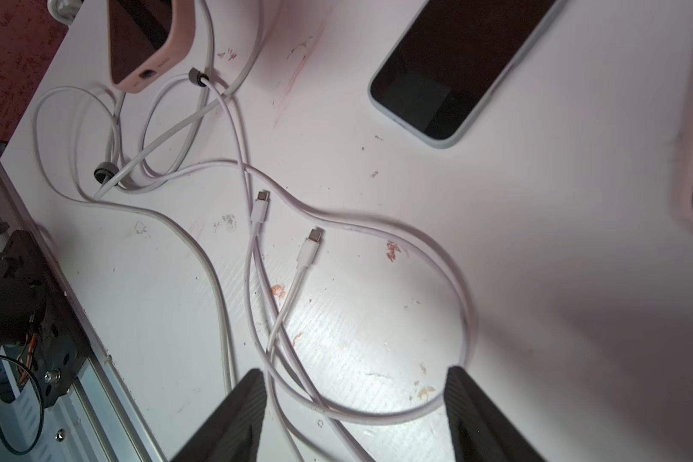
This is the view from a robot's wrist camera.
Operator: L/R offset to the phone at (488, 11) from the tips? Tell me briefly.
Robot: Something like 8.6 cm right.
Operator: Along the approach direction, how far must the gripper still advance to reach the phone at (488, 11)? Tell me briefly.
Robot: 15.8 cm from the fingertips.
Operator: wrist view, how much up or down to line the jaws with the phone at (488, 11)? Tell me briefly.
Robot: The phone at (488, 11) is 11.8 cm up.
